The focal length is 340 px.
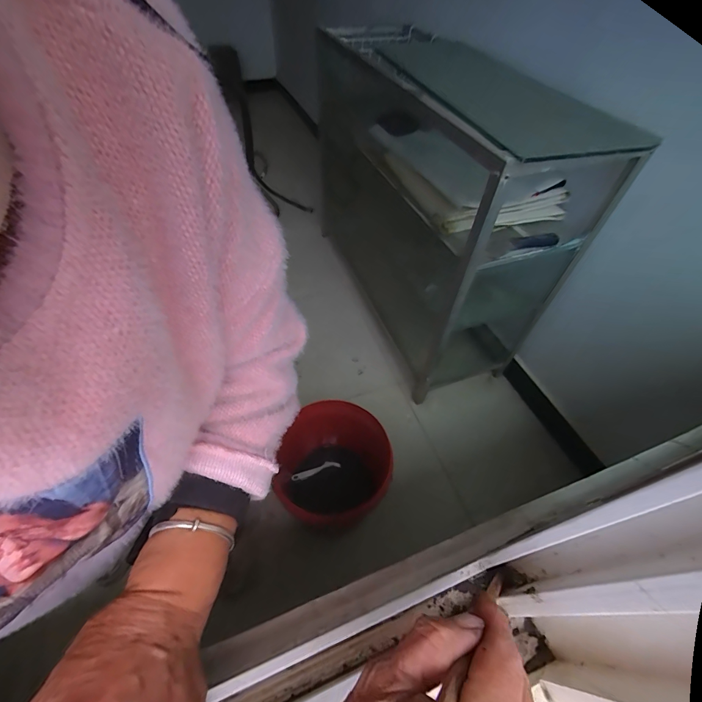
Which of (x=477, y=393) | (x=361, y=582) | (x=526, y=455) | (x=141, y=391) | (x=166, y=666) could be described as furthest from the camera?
(x=477, y=393)

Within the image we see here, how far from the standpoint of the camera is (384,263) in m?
1.321

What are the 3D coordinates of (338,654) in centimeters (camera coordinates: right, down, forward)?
(-0.8, 20.4, 23.0)

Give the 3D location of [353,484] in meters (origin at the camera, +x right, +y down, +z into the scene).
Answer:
(0.008, 0.414, 1.061)

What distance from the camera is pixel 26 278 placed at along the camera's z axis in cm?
12.5

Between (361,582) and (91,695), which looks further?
(361,582)

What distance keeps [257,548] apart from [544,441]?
3.266 feet

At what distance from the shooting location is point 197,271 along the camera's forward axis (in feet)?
0.612

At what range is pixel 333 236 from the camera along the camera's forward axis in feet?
5.744

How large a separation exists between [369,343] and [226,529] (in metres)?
1.251

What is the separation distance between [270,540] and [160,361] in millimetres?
1110

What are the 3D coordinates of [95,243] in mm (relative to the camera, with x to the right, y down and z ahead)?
(-99, -41, 133)

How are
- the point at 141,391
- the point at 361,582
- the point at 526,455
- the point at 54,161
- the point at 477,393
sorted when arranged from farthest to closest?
the point at 477,393 > the point at 526,455 > the point at 361,582 > the point at 141,391 > the point at 54,161

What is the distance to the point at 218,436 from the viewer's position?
266mm

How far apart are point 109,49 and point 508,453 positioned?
1271mm

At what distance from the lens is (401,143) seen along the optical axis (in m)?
1.028

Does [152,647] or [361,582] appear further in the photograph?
[361,582]

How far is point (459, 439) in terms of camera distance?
1.207m

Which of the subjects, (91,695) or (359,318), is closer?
(91,695)

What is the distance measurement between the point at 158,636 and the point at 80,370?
17.0cm

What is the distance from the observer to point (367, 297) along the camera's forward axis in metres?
1.461

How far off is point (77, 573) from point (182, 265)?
0.234 m

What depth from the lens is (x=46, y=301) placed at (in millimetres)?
128
